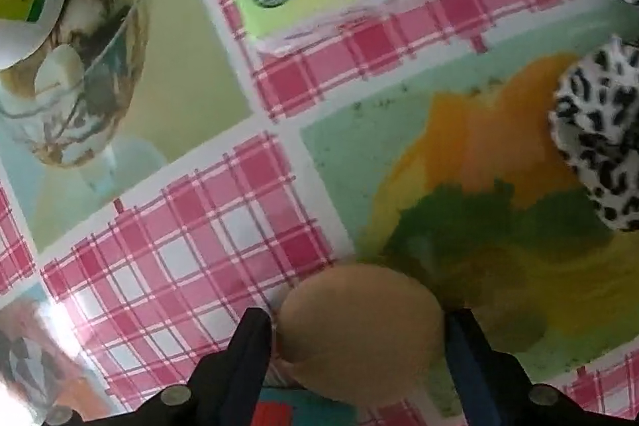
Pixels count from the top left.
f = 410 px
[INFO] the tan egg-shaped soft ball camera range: 0.109 meters
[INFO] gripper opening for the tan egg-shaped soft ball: 0.048 meters
